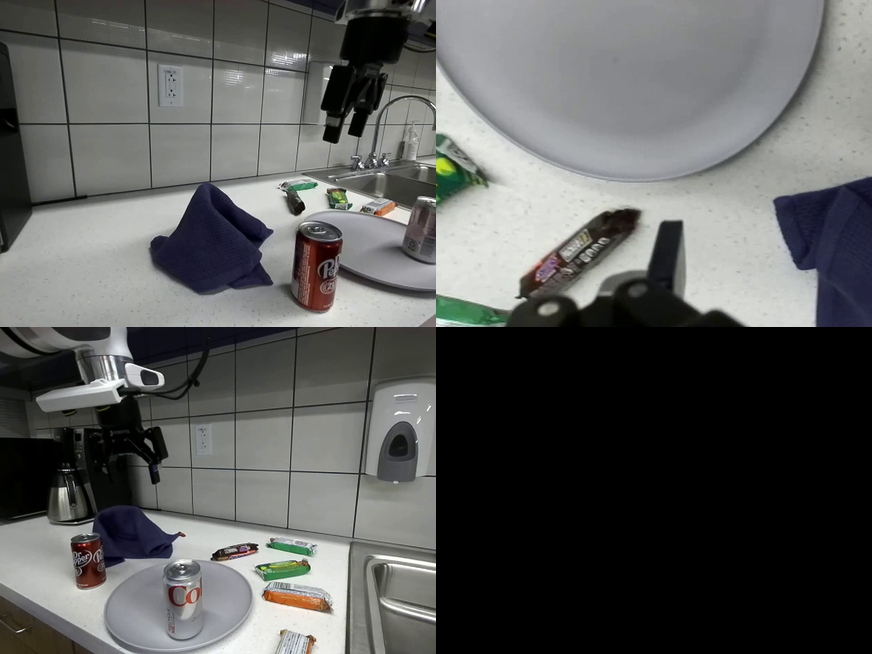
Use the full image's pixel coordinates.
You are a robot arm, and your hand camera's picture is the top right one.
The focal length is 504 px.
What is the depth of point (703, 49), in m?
0.340
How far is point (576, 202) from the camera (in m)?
0.410
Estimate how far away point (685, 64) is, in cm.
34.6
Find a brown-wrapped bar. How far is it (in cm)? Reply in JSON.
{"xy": [580, 252], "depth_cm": 40.7}
